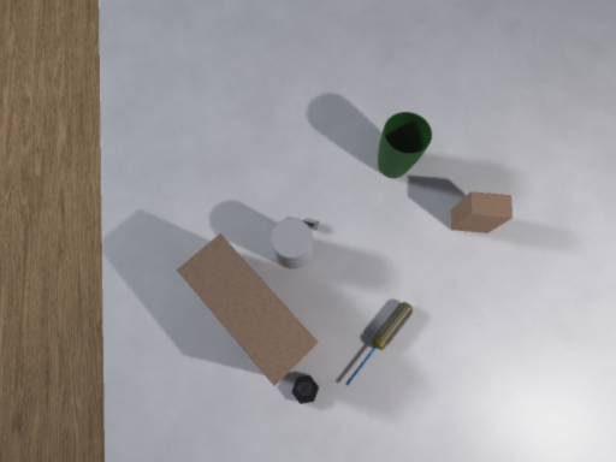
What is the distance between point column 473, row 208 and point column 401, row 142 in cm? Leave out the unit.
12.7
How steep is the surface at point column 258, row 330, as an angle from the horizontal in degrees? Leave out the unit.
0
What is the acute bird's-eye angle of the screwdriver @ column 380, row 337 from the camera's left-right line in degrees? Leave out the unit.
49
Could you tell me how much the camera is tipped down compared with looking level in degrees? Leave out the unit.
73
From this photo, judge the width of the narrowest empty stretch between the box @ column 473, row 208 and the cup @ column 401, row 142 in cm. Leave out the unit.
6.6
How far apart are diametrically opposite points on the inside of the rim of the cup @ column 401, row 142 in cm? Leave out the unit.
5.2
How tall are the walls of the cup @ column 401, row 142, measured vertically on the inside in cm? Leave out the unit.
7.3
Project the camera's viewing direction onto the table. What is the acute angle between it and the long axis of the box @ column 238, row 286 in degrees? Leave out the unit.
44
